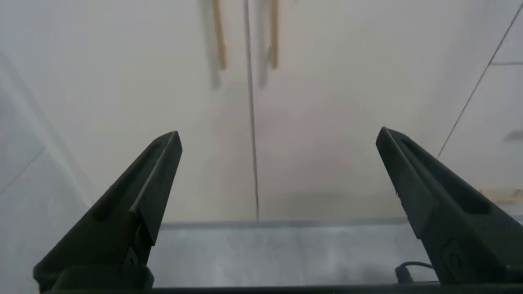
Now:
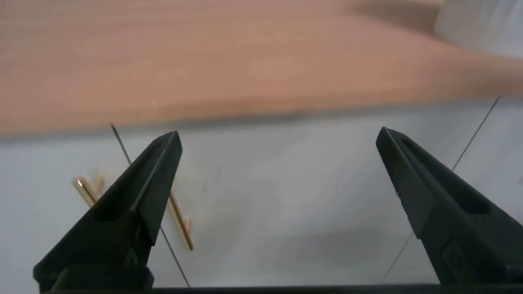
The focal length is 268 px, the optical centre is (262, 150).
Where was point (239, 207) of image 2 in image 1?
[325, 24]
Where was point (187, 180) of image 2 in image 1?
out of view
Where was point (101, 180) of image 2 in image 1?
out of view
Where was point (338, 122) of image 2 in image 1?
out of view
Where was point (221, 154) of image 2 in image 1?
out of view
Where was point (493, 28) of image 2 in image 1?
out of view
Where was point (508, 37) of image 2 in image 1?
out of view
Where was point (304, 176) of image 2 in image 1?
out of view
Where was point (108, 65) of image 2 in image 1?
out of view
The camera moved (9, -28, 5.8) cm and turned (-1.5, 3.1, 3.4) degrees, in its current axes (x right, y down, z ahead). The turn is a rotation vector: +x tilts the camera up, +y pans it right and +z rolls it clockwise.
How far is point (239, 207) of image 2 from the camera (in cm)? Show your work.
Match in image 1: (325, 24)
Lens distortion: small
Without the rotation = (325, 24) rotated by (1.5, -3.1, -3.4) degrees = (303, 14)
Disparity in y = 14 − 207 = -193 px
Pixels from centre = 14 − 150 = -136 px
Depth = (focal length × move down − pixels from centre × move ahead) ÷ disparity = (268 × (-28) − (-136) × 5.8) ÷ (-193) = (-7504 − (-788.8)) ÷ (-193) = -6715.2 ÷ (-193) = 34.8 cm
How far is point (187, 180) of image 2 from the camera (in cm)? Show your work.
Match in image 1: out of view, so can't triangulate
Estimated depth ≈ 29.2 cm
